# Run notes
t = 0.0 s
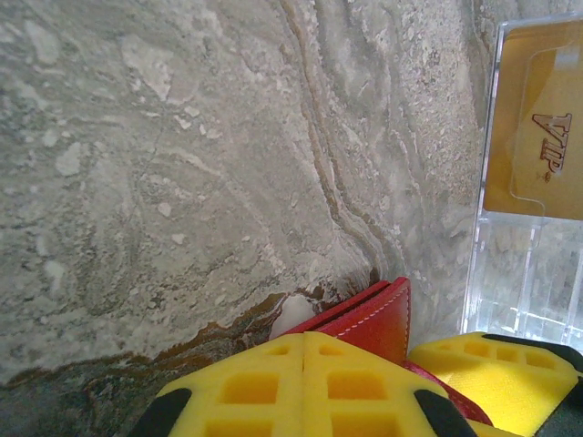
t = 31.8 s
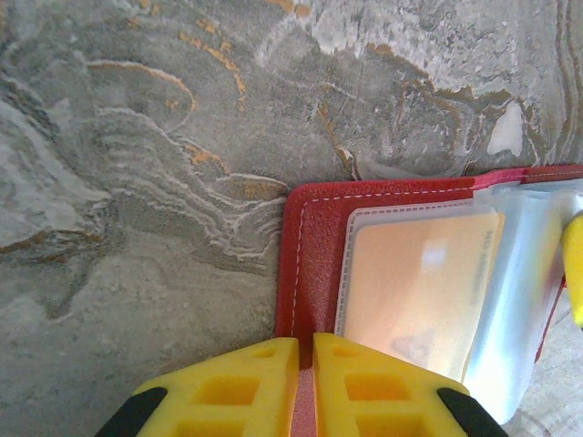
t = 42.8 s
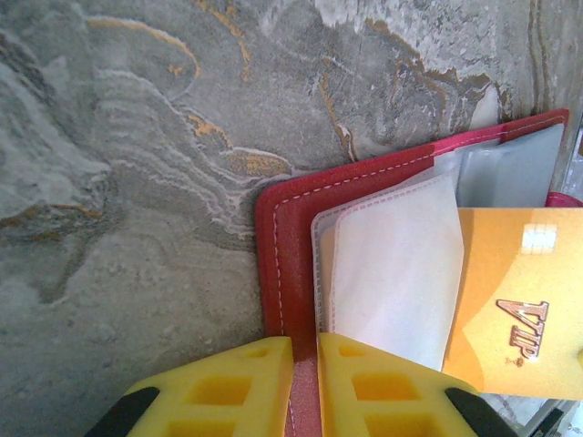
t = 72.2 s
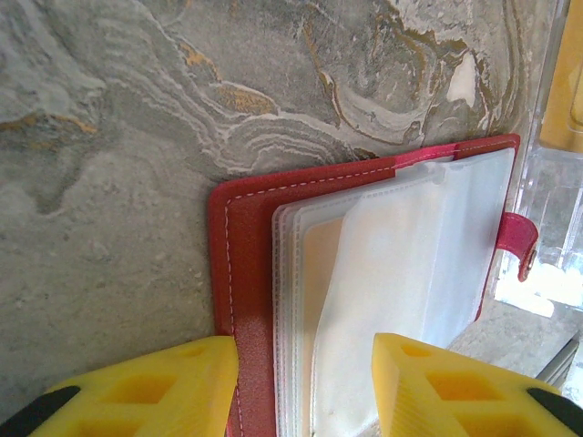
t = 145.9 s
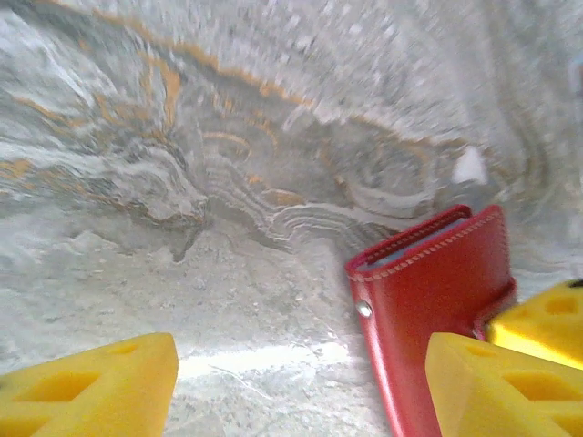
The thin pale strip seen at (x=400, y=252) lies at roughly 139 mm from the camera.
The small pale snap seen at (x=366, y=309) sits 134 mm from the camera.
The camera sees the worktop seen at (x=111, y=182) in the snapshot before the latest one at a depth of 64 mm.
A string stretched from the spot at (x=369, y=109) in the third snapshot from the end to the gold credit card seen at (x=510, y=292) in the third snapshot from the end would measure 82 mm.
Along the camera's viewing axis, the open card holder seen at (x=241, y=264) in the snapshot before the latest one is 83 mm out.
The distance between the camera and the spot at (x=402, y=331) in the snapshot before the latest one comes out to 133 mm.
